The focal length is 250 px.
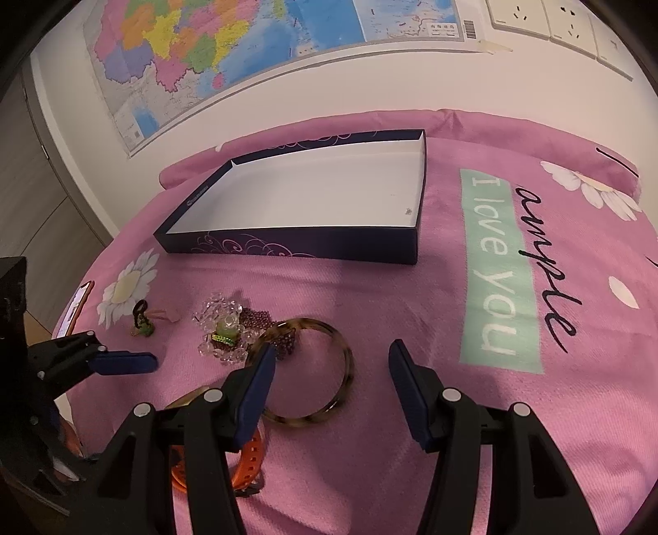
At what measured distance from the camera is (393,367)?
4.29 inches

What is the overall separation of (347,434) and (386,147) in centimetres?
29.3

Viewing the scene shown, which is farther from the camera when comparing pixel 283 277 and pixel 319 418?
pixel 283 277

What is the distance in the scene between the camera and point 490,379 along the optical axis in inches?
3.99

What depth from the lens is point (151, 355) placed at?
6.05 inches

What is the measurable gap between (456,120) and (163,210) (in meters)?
0.511

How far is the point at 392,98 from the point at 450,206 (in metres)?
0.220

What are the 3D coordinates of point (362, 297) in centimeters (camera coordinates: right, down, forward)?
(2.0, 0.8, 15.7)

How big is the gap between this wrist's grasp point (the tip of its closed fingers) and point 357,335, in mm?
20

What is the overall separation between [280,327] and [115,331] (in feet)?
0.736

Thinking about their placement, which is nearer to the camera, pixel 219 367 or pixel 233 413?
pixel 233 413

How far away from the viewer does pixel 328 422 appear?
0.112 m

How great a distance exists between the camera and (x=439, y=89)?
0.243 metres

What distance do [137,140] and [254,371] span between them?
0.818 meters

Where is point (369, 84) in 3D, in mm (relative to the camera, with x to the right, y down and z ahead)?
(56, -288, 275)

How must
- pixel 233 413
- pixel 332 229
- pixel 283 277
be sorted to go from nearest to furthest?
1. pixel 233 413
2. pixel 332 229
3. pixel 283 277

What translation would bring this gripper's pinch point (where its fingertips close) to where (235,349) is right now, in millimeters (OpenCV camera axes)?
(-61, 4, 20)

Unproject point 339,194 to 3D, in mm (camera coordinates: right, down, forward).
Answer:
(9, -89, 237)

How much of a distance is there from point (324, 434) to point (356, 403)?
2.3 cm

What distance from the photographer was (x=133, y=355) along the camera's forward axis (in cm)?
14.1

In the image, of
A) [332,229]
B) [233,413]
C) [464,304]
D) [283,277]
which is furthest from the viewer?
[283,277]

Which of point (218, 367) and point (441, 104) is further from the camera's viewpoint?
point (441, 104)

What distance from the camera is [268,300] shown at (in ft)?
0.577

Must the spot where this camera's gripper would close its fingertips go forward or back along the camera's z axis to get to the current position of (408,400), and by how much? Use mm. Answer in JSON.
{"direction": "back", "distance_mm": 44}

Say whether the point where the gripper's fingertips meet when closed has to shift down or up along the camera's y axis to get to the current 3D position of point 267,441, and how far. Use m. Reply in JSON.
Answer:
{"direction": "down", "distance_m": 0.046}

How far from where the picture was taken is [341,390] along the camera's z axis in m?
0.119

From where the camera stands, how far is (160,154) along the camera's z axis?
51.5 cm
